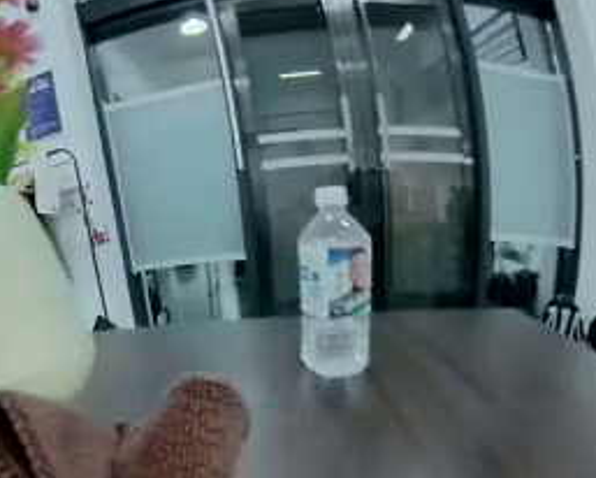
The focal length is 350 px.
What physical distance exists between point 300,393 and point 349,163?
2409 mm

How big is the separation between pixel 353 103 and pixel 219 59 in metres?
0.91

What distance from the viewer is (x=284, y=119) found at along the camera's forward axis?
2.59 metres

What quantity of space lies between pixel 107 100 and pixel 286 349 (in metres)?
2.66

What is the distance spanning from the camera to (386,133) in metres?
2.65

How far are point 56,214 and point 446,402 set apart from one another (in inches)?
96.42

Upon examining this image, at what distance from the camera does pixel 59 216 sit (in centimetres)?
206.3

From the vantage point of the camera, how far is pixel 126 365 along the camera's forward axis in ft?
1.40

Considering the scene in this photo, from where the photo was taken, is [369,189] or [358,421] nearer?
[358,421]

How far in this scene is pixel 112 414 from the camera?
29.2cm

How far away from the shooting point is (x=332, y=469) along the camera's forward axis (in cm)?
23.6

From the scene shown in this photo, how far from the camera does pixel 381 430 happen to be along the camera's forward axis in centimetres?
29.3

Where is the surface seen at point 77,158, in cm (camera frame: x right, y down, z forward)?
(-135.0, -62.5, 209.9)

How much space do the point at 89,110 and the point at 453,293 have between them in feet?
9.41

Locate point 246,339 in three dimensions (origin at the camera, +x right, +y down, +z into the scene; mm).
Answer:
(-71, 149, 527)

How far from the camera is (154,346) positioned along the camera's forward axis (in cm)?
50.3

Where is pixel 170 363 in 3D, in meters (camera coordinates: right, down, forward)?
(-0.164, 0.162, 0.436)

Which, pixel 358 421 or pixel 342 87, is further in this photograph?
pixel 342 87

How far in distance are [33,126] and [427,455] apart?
2.74 meters

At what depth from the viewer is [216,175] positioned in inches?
100.25
